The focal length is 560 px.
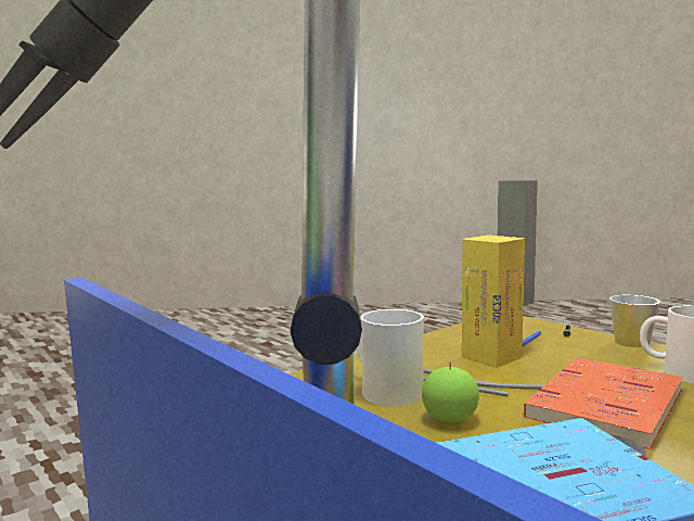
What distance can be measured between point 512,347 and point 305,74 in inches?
22.72

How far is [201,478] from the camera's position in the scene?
1.386 feet

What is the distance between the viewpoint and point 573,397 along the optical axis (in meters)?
0.733

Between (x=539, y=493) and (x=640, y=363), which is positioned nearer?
(x=539, y=493)

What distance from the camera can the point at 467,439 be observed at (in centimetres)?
54.8

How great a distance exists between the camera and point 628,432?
648 mm

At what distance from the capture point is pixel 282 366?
2.721 metres

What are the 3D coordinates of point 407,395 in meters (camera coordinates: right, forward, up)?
(0.082, 0.769, -0.184)

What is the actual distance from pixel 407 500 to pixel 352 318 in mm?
343

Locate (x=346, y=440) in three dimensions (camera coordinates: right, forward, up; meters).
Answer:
(0.000, 0.273, -0.087)

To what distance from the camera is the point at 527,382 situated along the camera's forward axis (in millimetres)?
839

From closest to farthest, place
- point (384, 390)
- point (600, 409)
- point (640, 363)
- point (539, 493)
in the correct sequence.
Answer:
point (539, 493) → point (600, 409) → point (384, 390) → point (640, 363)

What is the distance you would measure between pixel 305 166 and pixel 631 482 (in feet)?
1.354

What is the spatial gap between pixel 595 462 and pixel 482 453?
0.321 ft

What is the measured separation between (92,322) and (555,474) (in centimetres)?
48.3

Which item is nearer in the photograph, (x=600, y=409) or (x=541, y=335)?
(x=600, y=409)

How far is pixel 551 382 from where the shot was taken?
786mm

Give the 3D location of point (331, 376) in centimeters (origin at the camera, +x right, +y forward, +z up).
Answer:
(-1.7, 60.6, -12.4)

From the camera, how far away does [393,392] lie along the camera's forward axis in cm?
76.5

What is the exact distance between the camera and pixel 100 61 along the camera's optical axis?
0.574 meters

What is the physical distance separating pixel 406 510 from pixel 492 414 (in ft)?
1.723

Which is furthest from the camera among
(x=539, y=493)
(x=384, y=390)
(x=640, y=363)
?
(x=640, y=363)

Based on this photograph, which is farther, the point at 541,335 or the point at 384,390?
the point at 541,335
